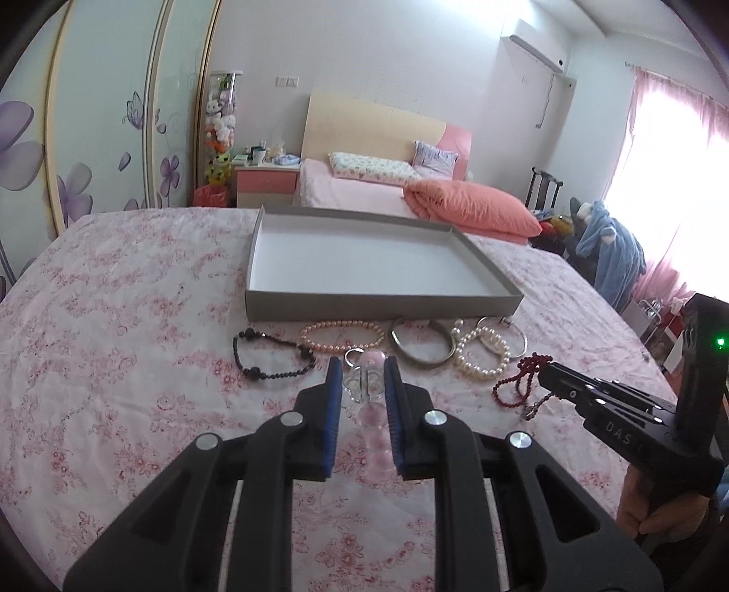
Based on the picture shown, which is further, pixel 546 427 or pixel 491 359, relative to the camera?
pixel 491 359

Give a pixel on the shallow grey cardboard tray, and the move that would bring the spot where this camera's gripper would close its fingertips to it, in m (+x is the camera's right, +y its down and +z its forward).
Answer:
(378,303), offset (0.015, -0.029, 0.132)

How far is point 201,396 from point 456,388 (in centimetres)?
21.0

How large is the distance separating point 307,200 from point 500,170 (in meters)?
2.238

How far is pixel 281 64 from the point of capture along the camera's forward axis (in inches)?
60.03

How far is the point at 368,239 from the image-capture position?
0.418 metres

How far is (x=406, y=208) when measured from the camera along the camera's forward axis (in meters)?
1.559

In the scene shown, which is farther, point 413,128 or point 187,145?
point 413,128

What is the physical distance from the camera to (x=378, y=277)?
13.50 inches

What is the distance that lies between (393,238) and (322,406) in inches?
15.33

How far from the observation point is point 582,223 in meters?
1.640

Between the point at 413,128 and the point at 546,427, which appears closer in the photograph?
the point at 546,427

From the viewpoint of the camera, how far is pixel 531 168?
255.8 centimetres

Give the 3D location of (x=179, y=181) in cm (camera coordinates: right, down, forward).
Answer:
(-130.4, -82.3, 154.3)

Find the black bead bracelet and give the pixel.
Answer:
[269, 355]

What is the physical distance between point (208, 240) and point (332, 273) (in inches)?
7.19

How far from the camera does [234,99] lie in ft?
4.955

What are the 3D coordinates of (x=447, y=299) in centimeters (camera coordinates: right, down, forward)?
(8.7, 0.3, 28.2)

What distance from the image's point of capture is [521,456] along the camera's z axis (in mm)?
54
